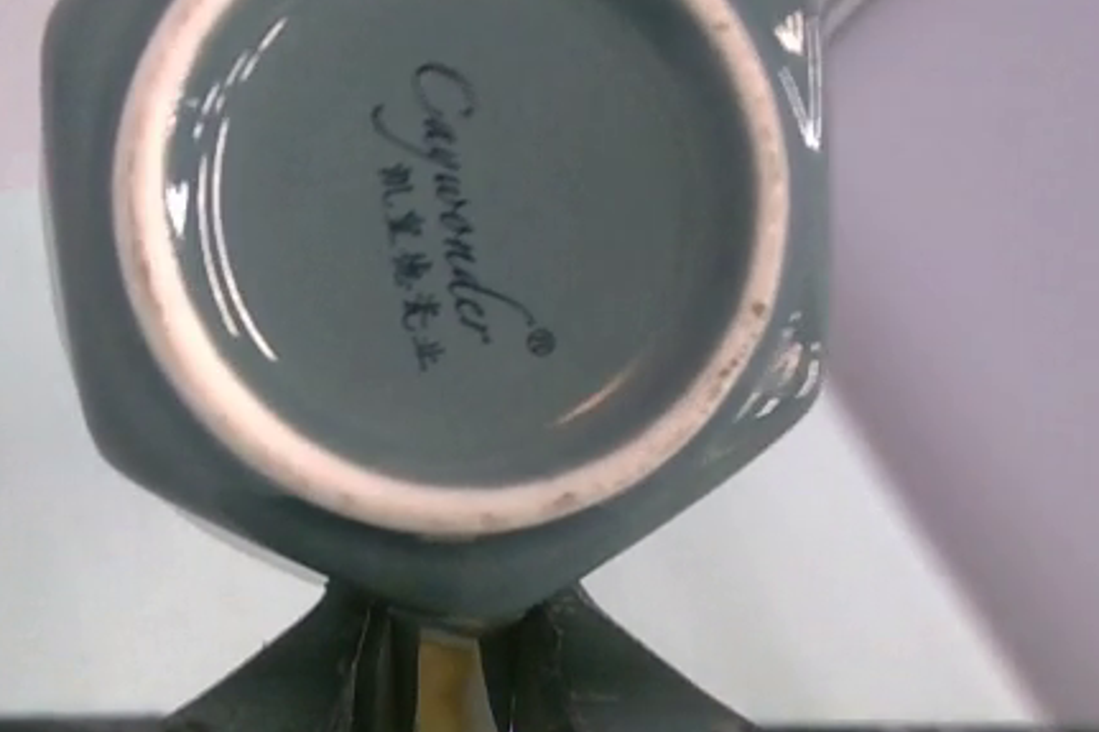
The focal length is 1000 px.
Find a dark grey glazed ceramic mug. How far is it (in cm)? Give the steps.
Pixel: (437, 126)
Edge pixels: (47, 214), (824, 214)
Size in pixels = 824 - 47 = 777 px
True size ≈ 5.4 cm
Depth = focal length × true size / size in pixels = 1000 × 5.4 / 777 = 6.9 cm
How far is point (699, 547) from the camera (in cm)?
60.8
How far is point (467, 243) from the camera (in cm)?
7.0
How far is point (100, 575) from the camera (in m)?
0.431
